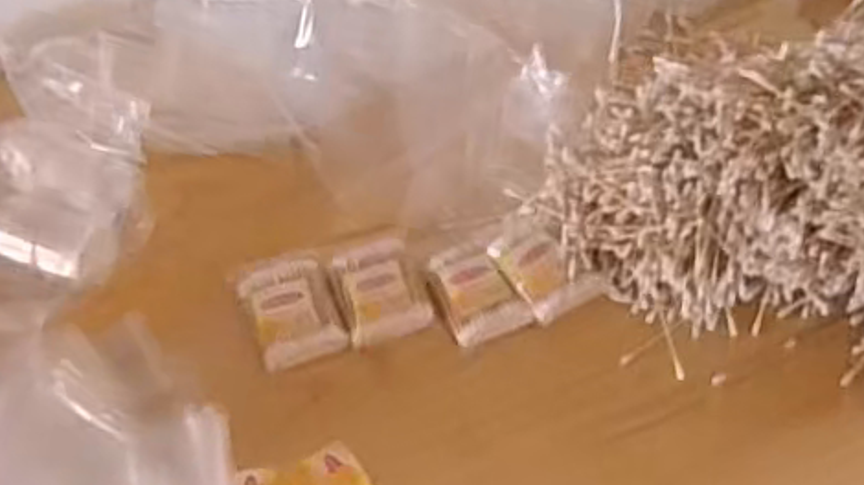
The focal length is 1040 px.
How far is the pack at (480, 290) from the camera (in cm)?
73.3
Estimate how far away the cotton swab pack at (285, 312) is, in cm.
71.9
